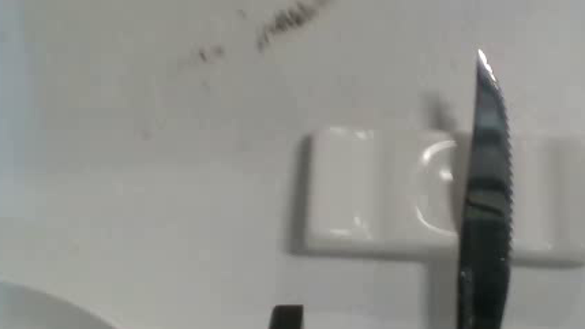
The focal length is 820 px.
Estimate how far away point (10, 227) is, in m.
0.286
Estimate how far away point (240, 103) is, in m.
0.298
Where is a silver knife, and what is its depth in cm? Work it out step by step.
Pixel: (486, 221)
Opposite edges: (458, 257), (507, 259)
Size in pixels = √((507 − 458)² + (259 − 257)²) = 49 px
True size ≈ 1.6 cm
Distance = focal length × true size ÷ size in pixels = 820 × 1.6 ÷ 49 = 26.8 cm
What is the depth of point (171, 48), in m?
0.300
